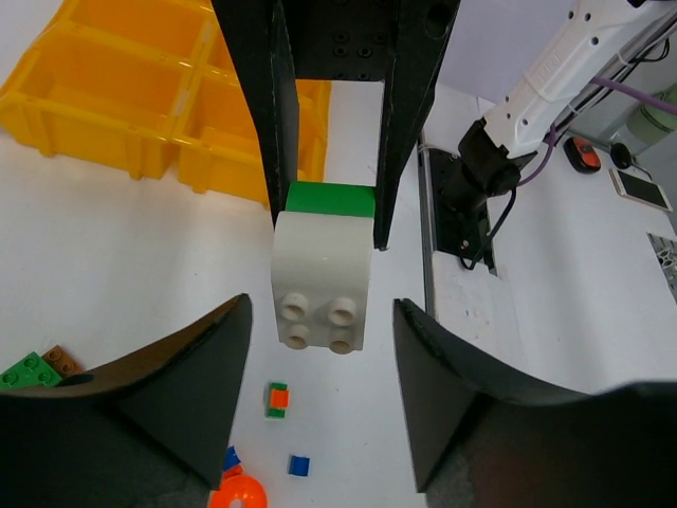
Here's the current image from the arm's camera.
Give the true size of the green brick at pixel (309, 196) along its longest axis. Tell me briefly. I'd guess 1.2 inches.
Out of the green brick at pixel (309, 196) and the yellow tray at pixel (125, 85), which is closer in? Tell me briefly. The green brick, by the look of it.
